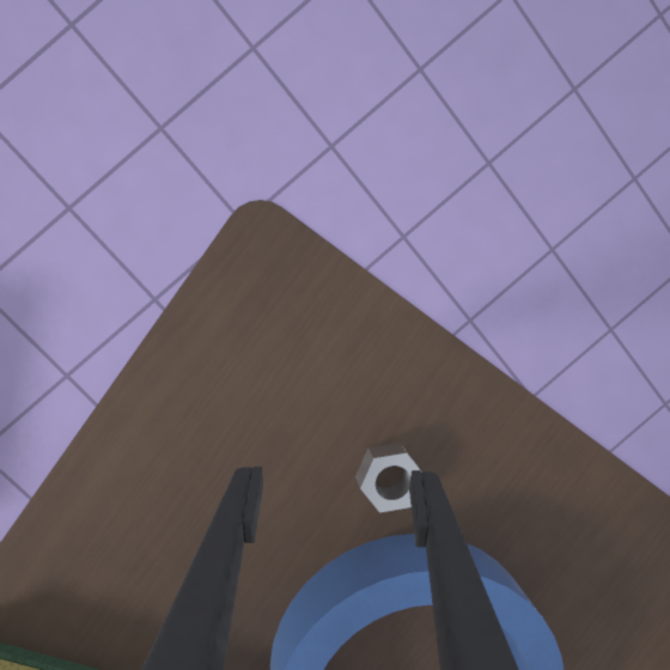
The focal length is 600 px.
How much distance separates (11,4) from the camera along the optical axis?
0.17 meters

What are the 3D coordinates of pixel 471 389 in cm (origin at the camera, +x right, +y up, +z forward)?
(4.7, -1.9, 21.0)

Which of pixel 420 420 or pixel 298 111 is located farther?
pixel 420 420

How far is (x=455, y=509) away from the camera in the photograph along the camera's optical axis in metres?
0.22

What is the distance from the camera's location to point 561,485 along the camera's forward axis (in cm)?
22.1

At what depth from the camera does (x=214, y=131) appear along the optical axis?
0.18 meters

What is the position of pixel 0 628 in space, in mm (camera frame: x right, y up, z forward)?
(-111, -98, 201)

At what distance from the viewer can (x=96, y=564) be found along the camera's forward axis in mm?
202

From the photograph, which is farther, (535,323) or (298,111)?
(535,323)

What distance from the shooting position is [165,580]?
206 mm

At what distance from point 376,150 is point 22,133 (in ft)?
0.35

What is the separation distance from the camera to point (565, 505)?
0.22 metres

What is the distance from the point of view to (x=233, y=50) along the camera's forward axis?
18.1cm

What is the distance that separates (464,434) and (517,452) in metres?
0.02

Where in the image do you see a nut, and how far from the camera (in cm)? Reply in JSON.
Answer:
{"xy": [375, 464], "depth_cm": 19.8}

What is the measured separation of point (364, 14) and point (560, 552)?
0.20 metres

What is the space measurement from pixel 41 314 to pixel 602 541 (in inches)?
8.36

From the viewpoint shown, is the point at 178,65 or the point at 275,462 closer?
the point at 178,65
